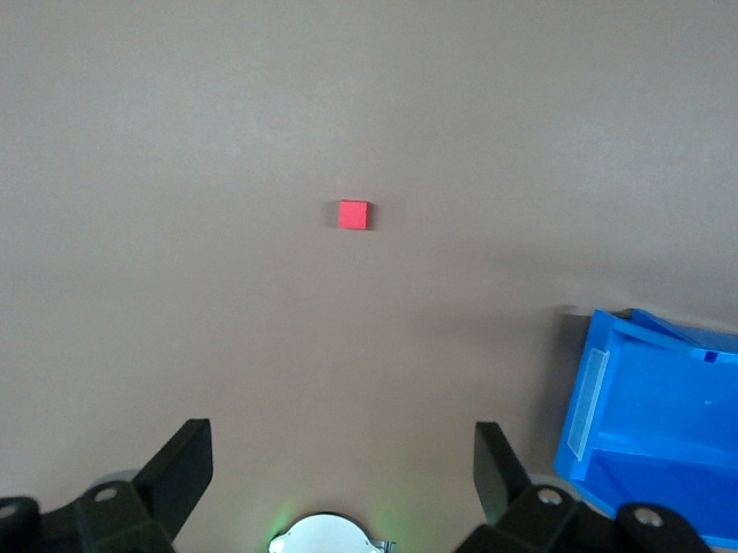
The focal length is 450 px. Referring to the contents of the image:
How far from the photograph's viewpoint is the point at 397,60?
547 millimetres

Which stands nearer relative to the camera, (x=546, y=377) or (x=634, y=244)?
(x=634, y=244)

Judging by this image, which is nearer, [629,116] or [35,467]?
[629,116]

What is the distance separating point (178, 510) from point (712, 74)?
0.688 metres

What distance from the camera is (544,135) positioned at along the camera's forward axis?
0.554 m

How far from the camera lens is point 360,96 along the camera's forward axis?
0.558 m

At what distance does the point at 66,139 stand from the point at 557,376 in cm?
73.8

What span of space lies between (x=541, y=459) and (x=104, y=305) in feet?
2.186

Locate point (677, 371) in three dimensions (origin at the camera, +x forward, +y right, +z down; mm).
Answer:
(600, 413, 122)

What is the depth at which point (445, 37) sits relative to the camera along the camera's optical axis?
0.538 meters

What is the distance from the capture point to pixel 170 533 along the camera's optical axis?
0.119 metres

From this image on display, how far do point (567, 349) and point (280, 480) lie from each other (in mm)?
462

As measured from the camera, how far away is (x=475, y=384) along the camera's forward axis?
0.625 m

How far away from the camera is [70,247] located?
0.620 m

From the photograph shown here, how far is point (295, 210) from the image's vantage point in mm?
591

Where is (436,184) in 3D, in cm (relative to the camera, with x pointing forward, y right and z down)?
(57.4, 8.2, -12.4)

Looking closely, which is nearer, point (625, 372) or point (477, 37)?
point (477, 37)
